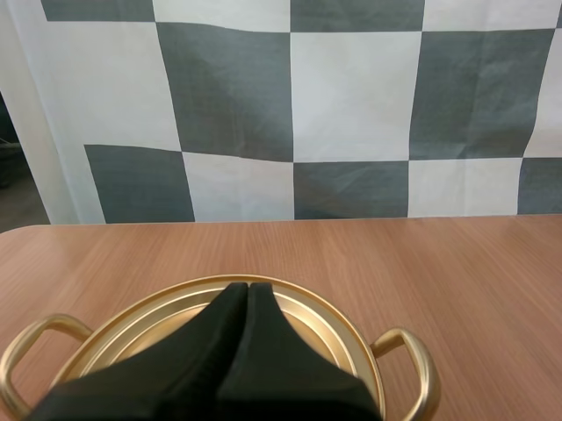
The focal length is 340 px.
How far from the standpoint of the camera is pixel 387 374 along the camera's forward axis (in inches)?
10.26

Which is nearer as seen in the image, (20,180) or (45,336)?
(45,336)

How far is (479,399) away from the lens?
24.1 centimetres

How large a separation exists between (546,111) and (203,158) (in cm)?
44.7

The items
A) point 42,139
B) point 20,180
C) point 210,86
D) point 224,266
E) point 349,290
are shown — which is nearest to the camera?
point 349,290

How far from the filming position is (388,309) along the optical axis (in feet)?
1.061

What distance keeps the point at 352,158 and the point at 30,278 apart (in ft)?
1.303

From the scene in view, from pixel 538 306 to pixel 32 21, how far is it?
2.130 ft

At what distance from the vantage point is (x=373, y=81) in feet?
1.389

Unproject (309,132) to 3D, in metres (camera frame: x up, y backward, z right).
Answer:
(0.100, -0.440, 0.029)

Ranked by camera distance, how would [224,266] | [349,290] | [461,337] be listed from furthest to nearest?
1. [224,266]
2. [349,290]
3. [461,337]

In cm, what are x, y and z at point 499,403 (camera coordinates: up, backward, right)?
(-13.7, -23.8, 14.9)

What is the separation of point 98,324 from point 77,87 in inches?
12.52

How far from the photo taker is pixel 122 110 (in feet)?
1.470

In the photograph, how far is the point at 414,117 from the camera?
43.8 centimetres

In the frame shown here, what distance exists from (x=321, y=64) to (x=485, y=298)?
0.318 meters

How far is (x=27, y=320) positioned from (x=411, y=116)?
1.550 feet

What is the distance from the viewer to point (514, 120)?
1.426 feet

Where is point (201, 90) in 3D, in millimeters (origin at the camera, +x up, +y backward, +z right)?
(149, -425, -107)

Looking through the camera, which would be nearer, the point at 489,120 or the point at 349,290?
the point at 349,290

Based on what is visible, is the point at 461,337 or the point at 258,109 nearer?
the point at 461,337

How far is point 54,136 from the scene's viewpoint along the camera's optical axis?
19.08 inches

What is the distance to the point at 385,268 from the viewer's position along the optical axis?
1.237 ft
